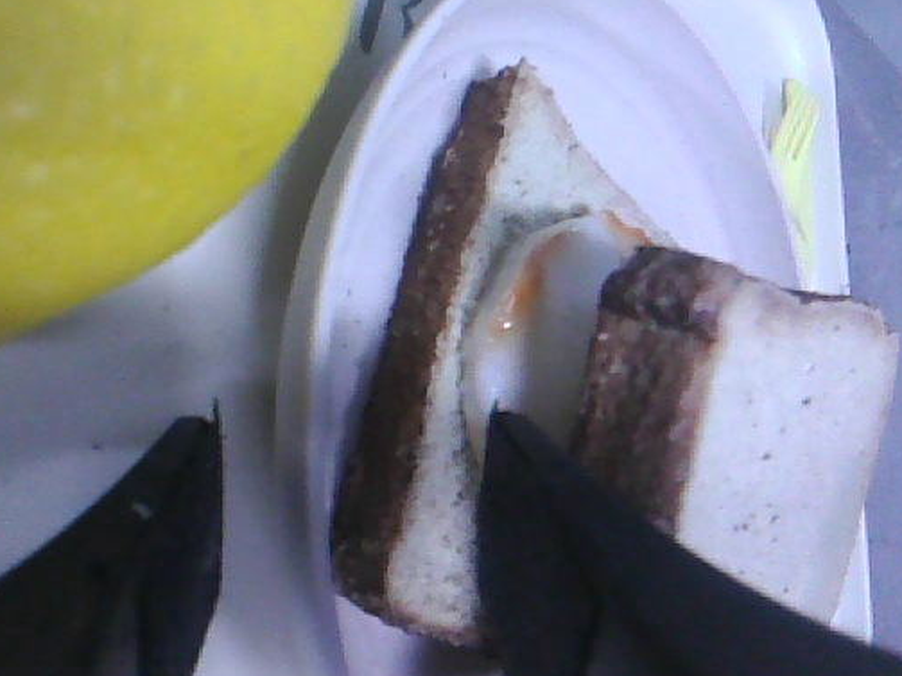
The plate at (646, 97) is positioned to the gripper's right.
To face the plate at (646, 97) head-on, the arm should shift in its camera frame up.
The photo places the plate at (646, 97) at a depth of 25.1 centimetres.
